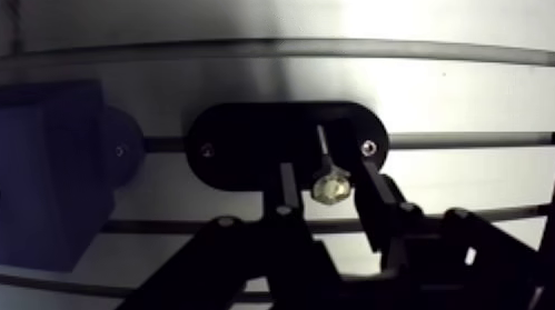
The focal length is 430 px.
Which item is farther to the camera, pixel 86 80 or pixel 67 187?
pixel 86 80

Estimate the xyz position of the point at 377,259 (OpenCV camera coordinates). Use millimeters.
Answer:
(61, 63, 249)

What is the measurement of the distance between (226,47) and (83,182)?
9.8cm

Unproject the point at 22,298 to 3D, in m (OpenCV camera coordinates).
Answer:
(-0.180, 0.105, 0.254)

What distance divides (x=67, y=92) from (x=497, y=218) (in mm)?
258

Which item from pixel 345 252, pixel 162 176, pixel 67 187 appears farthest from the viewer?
pixel 345 252

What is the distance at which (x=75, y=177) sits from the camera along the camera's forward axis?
0.176 m

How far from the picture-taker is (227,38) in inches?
8.04

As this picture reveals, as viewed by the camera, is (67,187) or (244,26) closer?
(67,187)

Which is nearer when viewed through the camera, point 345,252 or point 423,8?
point 423,8

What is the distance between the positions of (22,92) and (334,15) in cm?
15.7

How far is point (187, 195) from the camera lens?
0.757 ft

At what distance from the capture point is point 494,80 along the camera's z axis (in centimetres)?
21.7

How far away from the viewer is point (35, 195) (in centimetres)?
15.3

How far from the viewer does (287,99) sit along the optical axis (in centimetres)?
21.6

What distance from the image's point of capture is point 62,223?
16.0cm

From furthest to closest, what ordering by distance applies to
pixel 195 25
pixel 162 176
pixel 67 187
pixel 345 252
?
pixel 345 252 > pixel 162 176 > pixel 195 25 > pixel 67 187

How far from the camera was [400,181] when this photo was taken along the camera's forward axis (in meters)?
0.233

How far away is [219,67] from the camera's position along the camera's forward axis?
21.0 centimetres

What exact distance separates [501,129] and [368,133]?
8.6 cm

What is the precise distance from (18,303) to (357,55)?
0.283 m

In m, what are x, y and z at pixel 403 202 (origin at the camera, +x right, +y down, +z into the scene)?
(0.044, 0.017, 0.144)

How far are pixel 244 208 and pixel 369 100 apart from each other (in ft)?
0.294
